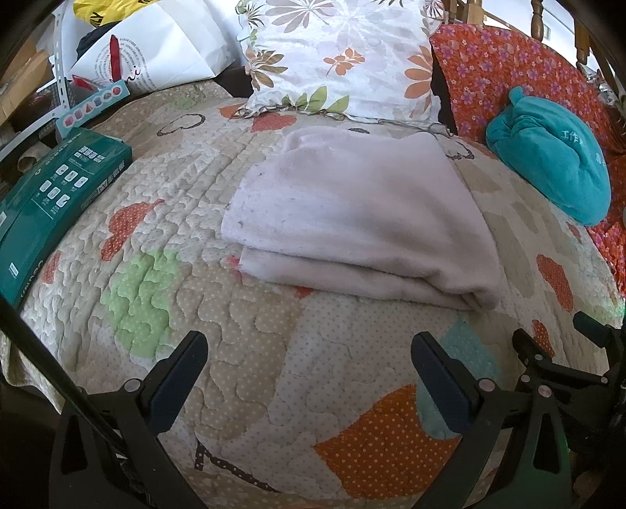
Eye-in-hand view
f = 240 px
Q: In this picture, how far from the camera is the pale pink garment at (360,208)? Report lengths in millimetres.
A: 173 mm
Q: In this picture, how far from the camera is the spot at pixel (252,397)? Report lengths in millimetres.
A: 129 mm
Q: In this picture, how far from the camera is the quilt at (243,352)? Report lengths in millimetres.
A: 145 mm
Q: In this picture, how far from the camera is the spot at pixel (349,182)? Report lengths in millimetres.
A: 194 mm
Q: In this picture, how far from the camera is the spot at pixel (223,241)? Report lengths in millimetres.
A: 208 mm
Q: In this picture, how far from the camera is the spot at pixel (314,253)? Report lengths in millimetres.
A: 174 mm
